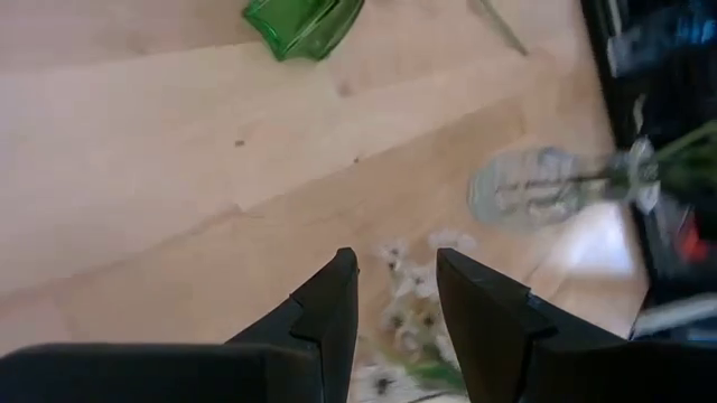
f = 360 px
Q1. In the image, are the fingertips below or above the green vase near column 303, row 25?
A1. below

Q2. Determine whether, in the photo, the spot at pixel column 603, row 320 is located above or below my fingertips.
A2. below

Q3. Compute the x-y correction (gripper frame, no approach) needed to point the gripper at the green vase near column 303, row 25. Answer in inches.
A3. left 1.8in, up 3.3in

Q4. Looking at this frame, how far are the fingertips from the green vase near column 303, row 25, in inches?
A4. 6.7in

